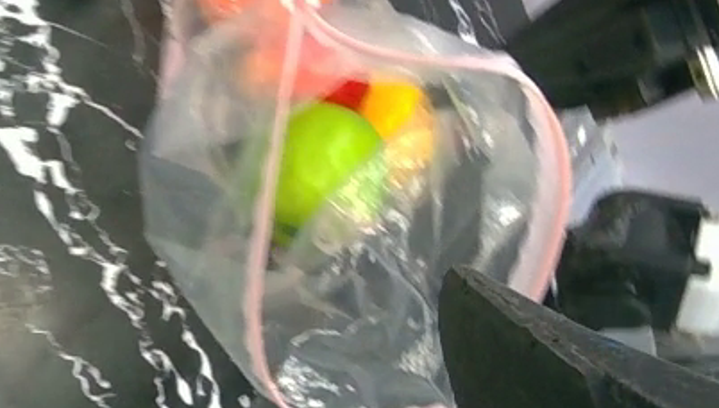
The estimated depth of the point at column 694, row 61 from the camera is 34.6cm.
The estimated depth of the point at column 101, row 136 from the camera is 36.5cm.
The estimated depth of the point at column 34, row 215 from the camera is 33.2cm.
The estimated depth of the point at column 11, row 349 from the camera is 31.6cm.
